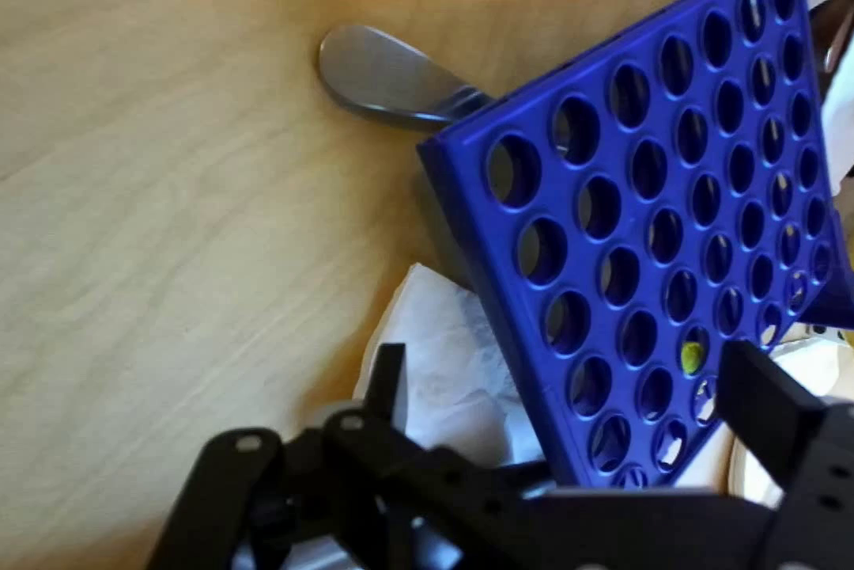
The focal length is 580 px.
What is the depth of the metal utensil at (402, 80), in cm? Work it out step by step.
True span ≈ 2.7 cm
Edges: (382, 119), (418, 50)
Span in the image = sqrt((418 - 382)^2 + (119 - 50)^2) = 78 px
Depth = focal length * true span / span in the image = 580 * 2.7 / 78 = 20.1 cm
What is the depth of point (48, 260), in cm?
15.3
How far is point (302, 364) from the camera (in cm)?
20.6
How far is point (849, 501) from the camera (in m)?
0.084
